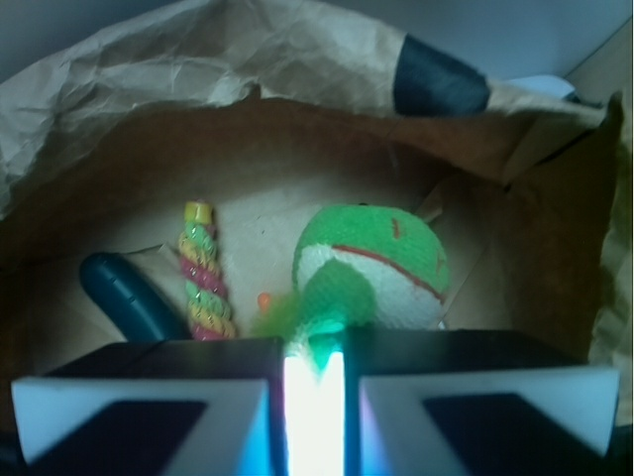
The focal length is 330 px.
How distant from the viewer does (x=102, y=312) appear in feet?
0.565

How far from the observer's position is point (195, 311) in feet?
0.531

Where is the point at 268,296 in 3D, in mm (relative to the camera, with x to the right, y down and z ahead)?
(-18, 29, 180)

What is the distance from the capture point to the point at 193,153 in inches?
6.88

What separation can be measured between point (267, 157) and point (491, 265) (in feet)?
0.472

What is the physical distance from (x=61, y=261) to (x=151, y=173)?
0.234ft

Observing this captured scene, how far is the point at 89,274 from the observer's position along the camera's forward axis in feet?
0.529

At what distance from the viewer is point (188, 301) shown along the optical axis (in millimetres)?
165

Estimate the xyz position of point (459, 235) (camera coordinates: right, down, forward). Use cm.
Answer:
(9.2, -0.4, 18.9)

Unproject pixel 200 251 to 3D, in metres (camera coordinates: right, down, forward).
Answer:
(-0.052, 0.004, 0.167)

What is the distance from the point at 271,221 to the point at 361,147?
0.222 ft

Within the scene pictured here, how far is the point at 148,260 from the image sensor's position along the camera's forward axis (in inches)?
6.97

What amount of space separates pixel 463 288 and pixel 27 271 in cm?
24.8

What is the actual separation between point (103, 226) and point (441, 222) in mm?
192

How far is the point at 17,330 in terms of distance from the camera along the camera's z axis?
16.8cm

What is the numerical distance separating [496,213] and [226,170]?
15.6 centimetres

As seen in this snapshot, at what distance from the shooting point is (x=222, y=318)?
16.2 centimetres

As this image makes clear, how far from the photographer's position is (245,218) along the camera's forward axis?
0.609ft
